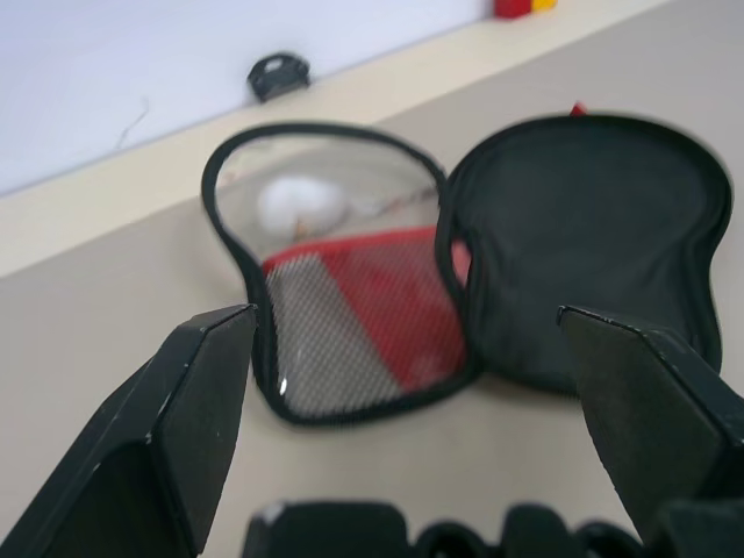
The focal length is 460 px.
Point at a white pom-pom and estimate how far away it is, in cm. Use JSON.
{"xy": [298, 206], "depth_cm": 29.5}
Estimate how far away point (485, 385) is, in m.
0.21
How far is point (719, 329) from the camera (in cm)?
20.9
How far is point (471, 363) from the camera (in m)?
0.22
